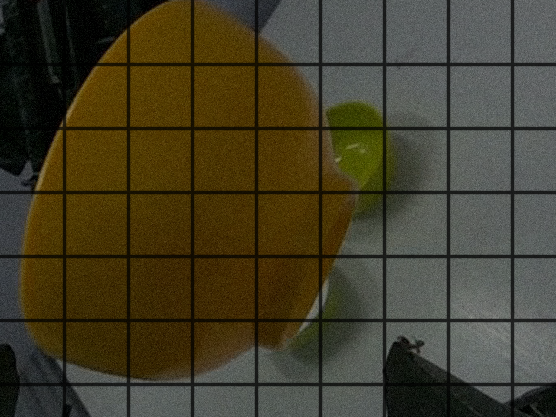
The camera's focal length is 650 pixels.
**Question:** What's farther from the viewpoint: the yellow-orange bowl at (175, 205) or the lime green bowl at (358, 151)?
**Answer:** lime green bowl

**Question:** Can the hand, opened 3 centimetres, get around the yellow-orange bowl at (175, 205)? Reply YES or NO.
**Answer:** NO

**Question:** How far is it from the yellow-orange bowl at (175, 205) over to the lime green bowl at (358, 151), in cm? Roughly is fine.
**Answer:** 52

